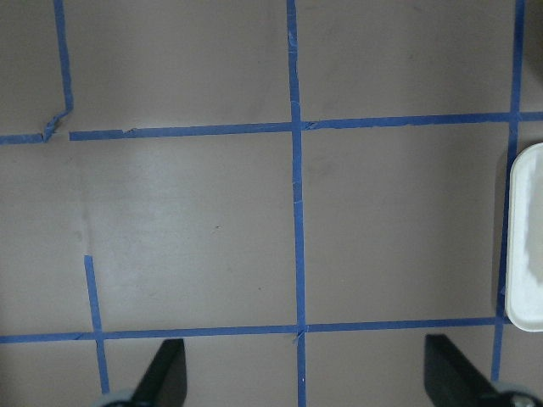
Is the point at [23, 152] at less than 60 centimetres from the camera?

yes

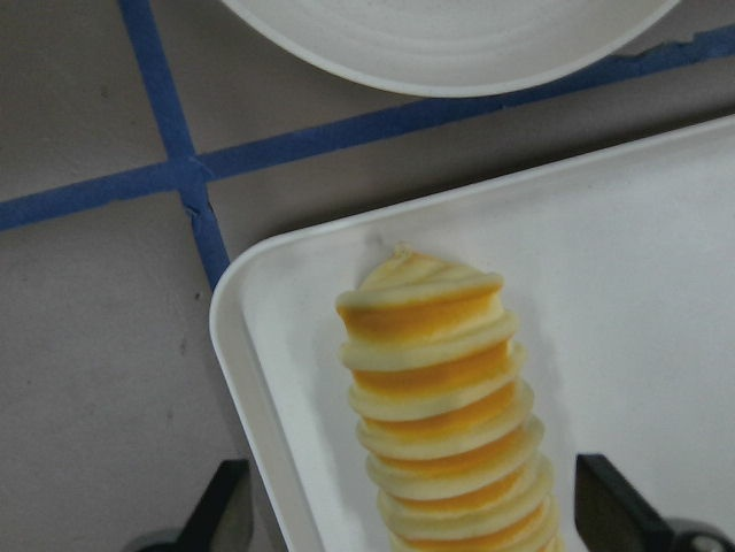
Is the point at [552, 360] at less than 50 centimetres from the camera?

yes

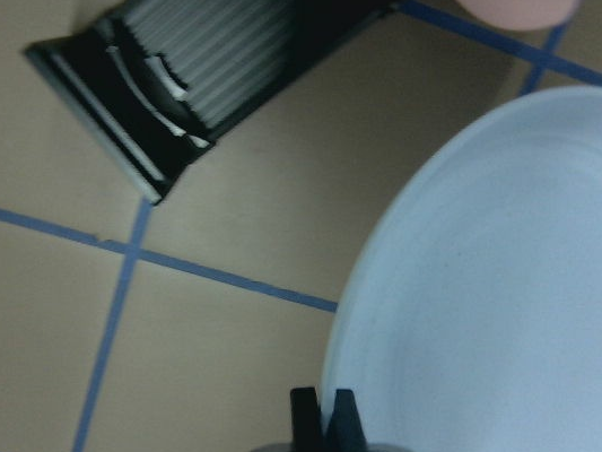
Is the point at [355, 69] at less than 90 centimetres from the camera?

yes

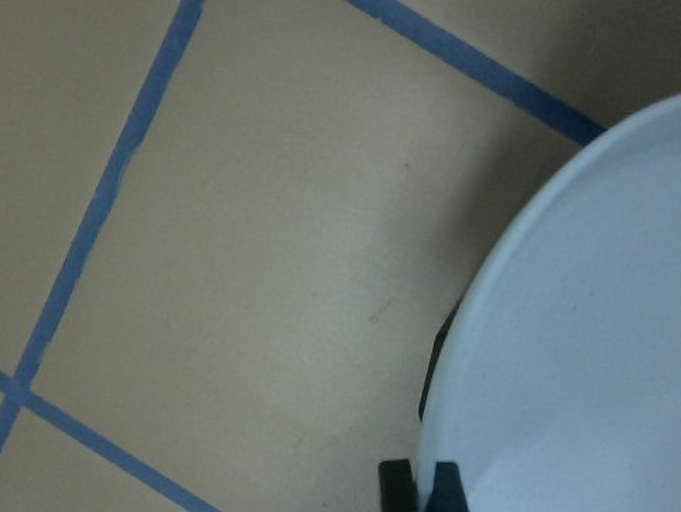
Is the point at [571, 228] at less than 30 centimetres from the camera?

yes

